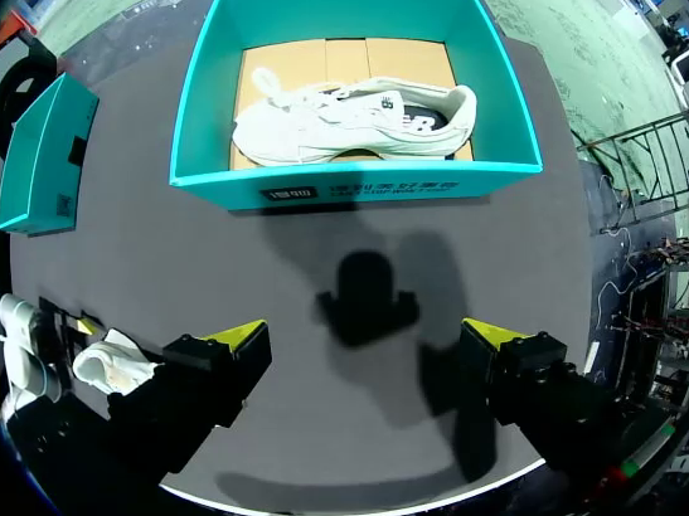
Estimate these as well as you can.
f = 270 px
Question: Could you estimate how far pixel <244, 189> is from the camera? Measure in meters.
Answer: 0.237 meters.

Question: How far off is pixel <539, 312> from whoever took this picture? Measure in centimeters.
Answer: 35.0 centimeters.

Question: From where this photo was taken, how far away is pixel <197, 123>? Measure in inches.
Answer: 9.1 inches.

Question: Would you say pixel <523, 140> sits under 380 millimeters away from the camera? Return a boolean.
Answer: True

